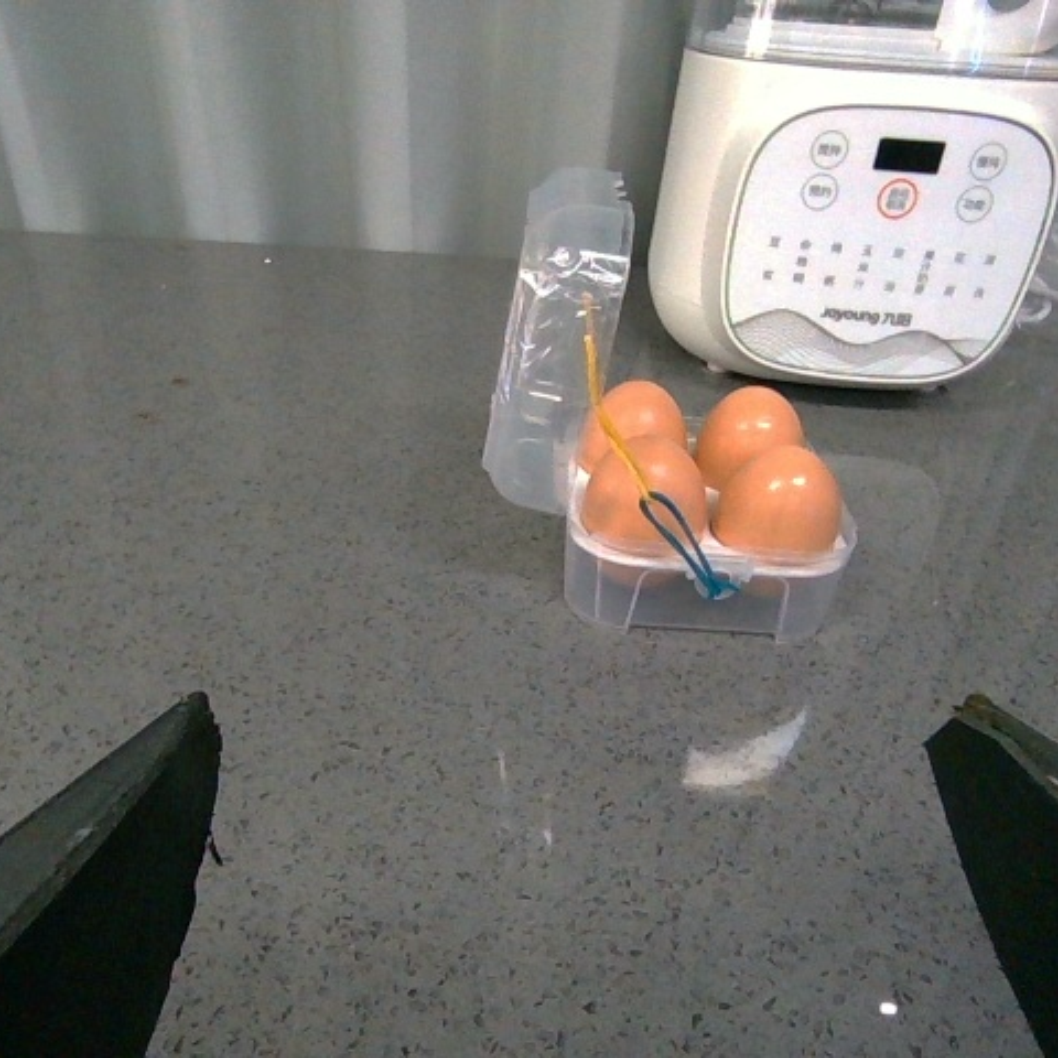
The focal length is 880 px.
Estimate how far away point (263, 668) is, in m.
0.29
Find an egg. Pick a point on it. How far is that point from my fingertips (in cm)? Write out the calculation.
Where the fingertips would meet: at (574, 727), depth ~ 10.2 cm
Egg: at (779, 505), depth ~ 29.0 cm
Forward = object depth - fingertip depth = 29.0 - 10.2 = 18.8 cm
Right of the fingertips ~ 8.4 cm
Down from the fingertips ~ -3.3 cm
Straight-line distance = sqrt(forward**2 + right**2 + down**2) = sqrt(18.8**2 + 8.4**2 + (-3.3)**2) = 20.9 cm
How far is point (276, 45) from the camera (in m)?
0.66
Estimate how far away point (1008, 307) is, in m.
0.44
